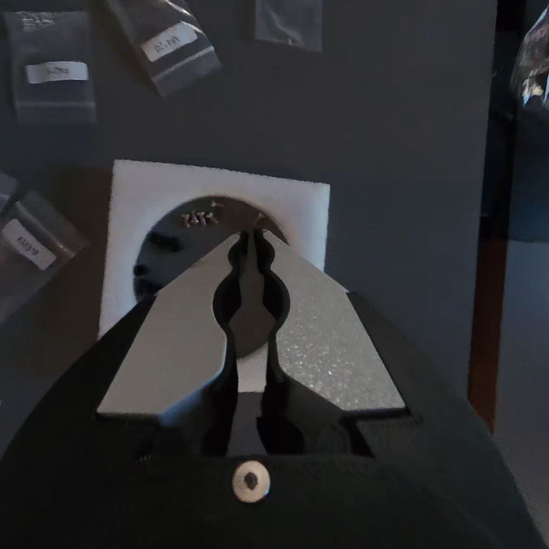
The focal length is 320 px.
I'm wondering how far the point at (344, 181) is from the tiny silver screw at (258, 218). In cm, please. About 5.8 cm, straight-line.
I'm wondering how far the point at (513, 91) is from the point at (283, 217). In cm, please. About 17.5 cm, straight-line.
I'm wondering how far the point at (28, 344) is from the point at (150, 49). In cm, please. About 17.4 cm, straight-line.
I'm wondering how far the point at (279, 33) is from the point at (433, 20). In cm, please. About 10.1 cm, straight-line.
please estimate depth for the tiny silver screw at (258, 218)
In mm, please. Depth: 180 mm.
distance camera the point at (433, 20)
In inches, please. Approximately 7.8 in.
